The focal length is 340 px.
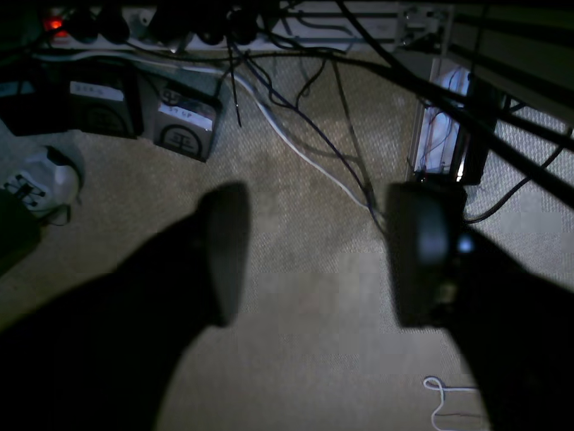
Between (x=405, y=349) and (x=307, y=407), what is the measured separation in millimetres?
315

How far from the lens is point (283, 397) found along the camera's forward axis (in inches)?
33.00

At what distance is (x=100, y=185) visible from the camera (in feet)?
2.055

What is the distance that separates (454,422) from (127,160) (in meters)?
0.912

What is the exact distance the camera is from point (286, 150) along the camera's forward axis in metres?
0.538

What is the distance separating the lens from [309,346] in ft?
2.411

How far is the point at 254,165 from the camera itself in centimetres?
56.0

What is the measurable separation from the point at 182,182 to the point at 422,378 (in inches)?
25.49

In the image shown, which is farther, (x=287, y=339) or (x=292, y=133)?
(x=287, y=339)

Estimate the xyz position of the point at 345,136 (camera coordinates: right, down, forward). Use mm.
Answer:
(88, -118, 511)

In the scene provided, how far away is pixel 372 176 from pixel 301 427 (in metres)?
0.724

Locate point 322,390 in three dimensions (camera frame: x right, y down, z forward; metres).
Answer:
(0.087, 0.414, 0.801)

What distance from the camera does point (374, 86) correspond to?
1.518 ft

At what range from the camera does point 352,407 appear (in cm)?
81.6

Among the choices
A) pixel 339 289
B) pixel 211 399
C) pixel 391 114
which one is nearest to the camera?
pixel 391 114

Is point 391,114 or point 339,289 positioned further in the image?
point 339,289

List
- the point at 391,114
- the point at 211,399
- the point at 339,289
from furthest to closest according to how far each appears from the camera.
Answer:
1. the point at 211,399
2. the point at 339,289
3. the point at 391,114

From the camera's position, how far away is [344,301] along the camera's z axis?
2.162ft

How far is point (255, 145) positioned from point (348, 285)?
0.306m

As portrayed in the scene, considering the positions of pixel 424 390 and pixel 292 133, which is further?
pixel 424 390

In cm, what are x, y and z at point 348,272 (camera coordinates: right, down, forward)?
(11.4, 10.6, 62.5)

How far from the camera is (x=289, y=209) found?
1.920ft

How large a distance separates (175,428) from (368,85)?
1010 millimetres
